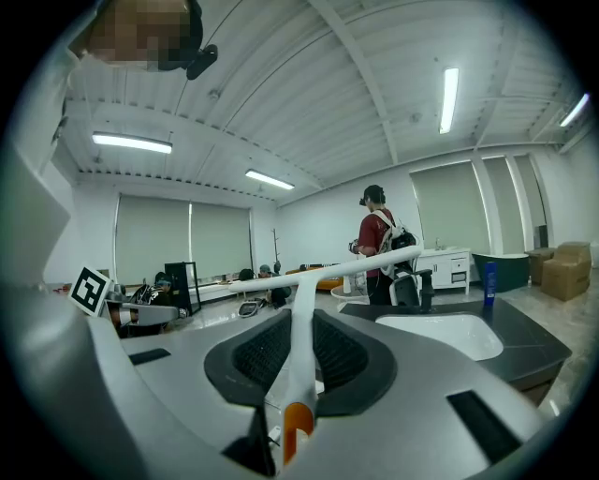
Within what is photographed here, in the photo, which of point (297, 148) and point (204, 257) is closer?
point (297, 148)

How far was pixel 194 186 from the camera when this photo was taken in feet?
9.592

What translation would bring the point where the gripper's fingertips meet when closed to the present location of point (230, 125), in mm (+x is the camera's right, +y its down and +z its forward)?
(-1013, -1704, 1450)

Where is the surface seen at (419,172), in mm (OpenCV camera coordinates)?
(2598, -1501, 2412)

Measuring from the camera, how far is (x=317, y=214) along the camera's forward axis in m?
4.040

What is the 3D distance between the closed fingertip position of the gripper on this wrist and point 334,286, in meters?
3.155

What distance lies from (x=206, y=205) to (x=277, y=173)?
2.102 meters

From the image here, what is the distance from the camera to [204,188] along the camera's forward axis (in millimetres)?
3133

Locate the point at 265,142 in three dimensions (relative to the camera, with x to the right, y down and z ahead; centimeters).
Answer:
(-62.5, -165.8, 207.6)

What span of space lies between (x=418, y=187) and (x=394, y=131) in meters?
1.334

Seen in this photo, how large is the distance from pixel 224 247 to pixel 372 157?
4.336 meters

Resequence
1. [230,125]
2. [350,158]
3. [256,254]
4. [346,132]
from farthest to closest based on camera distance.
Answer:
[256,254]
[350,158]
[346,132]
[230,125]

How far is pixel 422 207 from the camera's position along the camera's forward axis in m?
2.422

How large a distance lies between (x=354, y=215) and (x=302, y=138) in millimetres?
2145

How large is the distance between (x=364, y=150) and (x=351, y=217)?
5.188 feet

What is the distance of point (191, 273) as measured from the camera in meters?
2.551

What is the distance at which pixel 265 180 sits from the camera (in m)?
2.683

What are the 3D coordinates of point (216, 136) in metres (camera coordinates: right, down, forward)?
(-1.255, -1.532, 1.607)

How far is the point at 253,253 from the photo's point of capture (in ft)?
13.916

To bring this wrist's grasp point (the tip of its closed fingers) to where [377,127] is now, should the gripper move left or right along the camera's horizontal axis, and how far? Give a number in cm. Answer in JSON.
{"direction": "right", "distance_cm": 125.0}

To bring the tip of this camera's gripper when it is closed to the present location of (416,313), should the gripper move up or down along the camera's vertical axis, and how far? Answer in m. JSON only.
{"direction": "down", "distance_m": 0.276}

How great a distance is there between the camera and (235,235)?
3.933 metres

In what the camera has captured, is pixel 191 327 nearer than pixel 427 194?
Yes

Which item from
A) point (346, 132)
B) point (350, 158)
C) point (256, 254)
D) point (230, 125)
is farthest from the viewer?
point (256, 254)

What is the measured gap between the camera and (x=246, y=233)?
420.8 centimetres

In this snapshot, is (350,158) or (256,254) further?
(256,254)

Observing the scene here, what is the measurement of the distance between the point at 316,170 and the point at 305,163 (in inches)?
15.99
